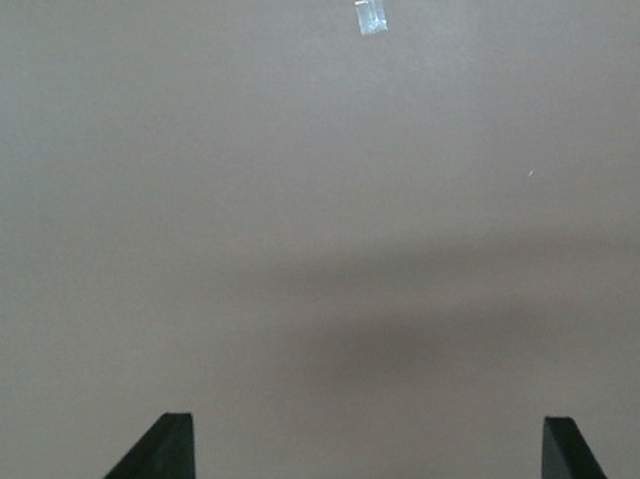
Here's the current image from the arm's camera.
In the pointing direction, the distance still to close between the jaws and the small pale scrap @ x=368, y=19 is 0.387 meters.
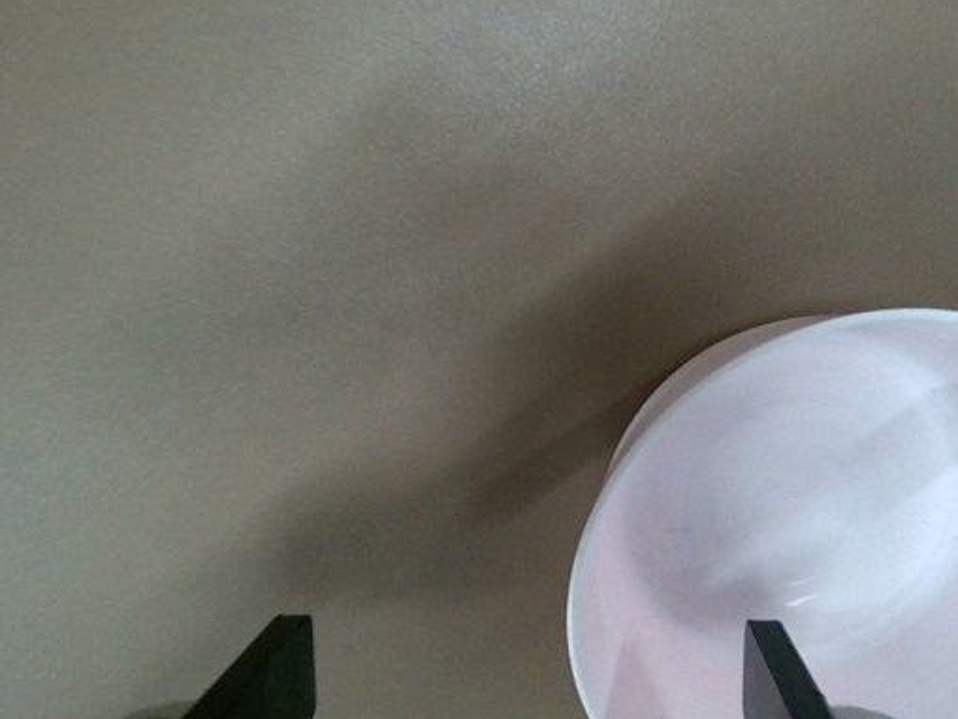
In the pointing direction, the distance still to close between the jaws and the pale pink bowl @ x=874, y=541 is 0.016 meters.
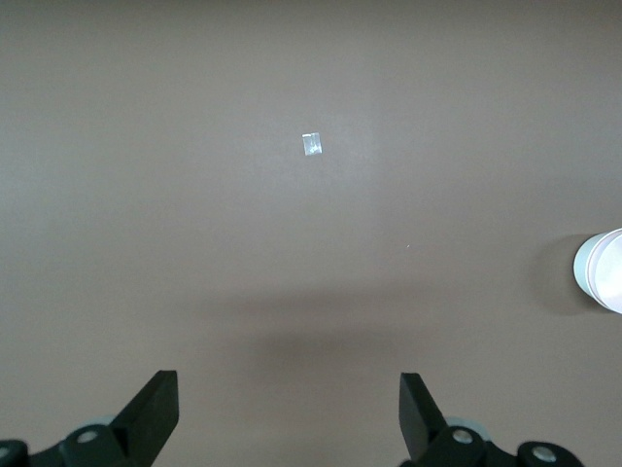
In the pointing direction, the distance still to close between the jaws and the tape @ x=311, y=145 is 0.394 meters.
